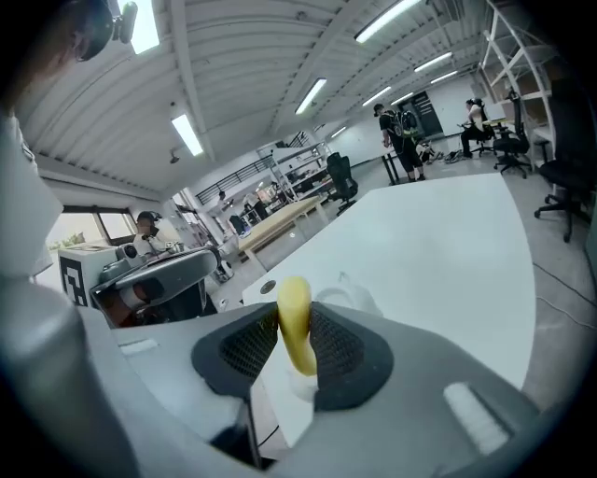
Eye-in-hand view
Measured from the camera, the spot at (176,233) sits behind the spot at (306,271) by 1.71m.
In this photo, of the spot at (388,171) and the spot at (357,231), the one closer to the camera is the spot at (357,231).
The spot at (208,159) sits 2.98m from the camera.
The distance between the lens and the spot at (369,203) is 0.56m.
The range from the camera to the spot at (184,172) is 2.72m.
